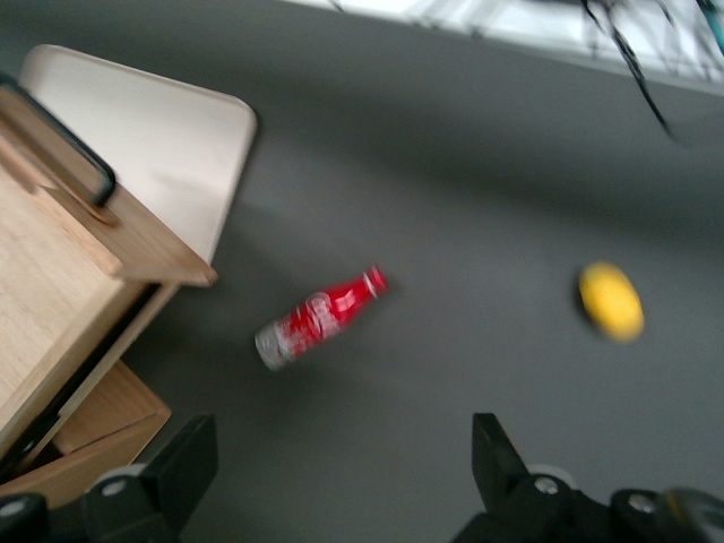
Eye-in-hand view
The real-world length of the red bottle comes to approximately 7.8 in.
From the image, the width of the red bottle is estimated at 2.2 in.
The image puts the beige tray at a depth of 24.6 in.
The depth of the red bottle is 21.6 in.
